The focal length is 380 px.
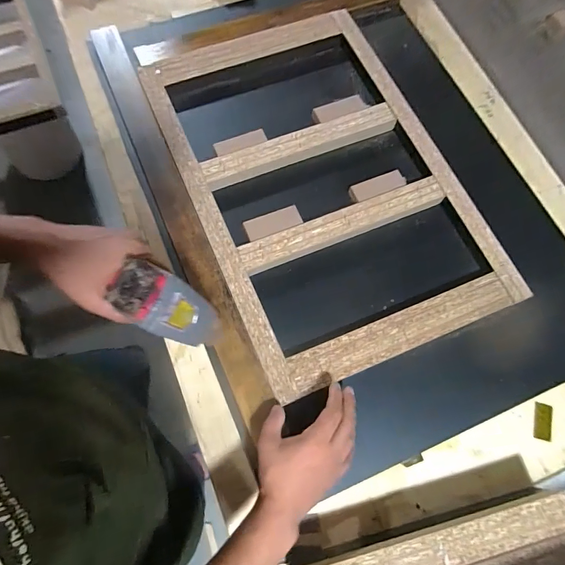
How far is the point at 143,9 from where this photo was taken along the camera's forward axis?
0.734 m

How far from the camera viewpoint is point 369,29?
28.98 inches

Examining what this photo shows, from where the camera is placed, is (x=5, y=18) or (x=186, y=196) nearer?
(x=186, y=196)

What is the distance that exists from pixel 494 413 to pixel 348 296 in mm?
242

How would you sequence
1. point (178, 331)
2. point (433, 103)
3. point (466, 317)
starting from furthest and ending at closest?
point (433, 103), point (466, 317), point (178, 331)

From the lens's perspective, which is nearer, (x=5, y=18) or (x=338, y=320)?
(x=338, y=320)

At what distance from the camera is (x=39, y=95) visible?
118.1cm

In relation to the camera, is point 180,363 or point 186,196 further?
point 186,196

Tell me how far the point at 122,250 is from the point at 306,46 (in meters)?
0.536

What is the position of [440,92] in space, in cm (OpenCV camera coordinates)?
(27.1, -31.9, 70.7)

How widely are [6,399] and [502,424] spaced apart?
547mm

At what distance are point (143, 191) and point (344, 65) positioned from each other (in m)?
0.394

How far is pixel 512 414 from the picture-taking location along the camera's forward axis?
19.41 inches

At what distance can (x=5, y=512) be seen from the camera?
0.613 ft

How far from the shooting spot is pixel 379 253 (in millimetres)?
559

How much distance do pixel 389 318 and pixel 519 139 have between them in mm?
411

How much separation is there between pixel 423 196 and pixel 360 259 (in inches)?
5.19

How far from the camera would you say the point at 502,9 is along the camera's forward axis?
774 mm

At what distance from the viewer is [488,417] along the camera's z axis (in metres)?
0.485

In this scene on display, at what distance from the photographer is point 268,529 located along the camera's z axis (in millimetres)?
324

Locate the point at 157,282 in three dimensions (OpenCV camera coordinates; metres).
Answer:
(-0.096, 0.003, 0.289)

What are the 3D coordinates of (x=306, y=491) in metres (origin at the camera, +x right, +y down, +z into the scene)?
(0.023, 0.206, 0.351)

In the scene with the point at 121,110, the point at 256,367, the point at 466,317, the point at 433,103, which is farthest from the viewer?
the point at 433,103
